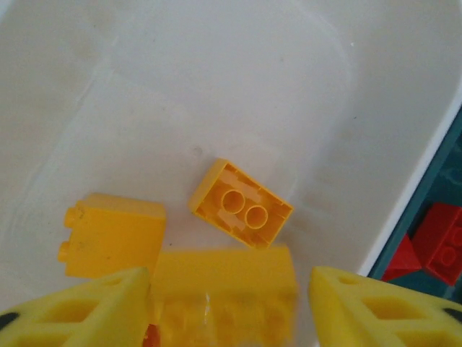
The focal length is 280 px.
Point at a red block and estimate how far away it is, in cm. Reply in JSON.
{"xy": [437, 241], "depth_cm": 19.3}
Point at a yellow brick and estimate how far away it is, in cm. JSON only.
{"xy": [118, 231], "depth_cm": 12.6}
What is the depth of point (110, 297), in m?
0.069
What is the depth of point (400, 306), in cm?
6.9
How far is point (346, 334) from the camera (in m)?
0.066
